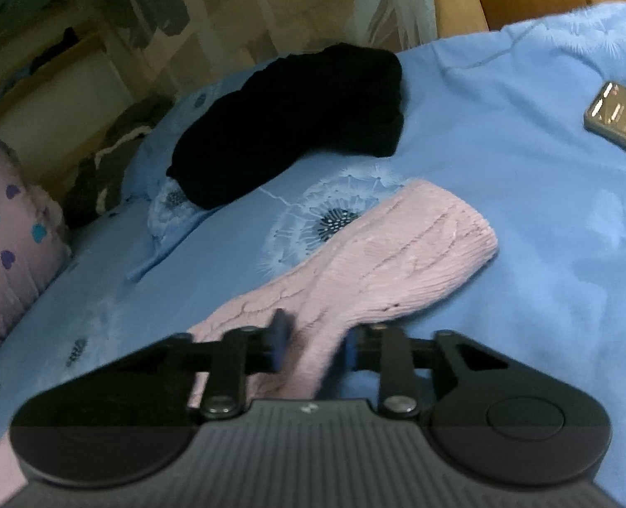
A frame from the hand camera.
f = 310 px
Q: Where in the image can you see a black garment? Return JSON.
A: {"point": [298, 126]}
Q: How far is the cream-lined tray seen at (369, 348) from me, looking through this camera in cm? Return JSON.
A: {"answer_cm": null}
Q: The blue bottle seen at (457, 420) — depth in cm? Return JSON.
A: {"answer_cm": null}
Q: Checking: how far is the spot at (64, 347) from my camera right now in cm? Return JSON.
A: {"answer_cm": 27.1}
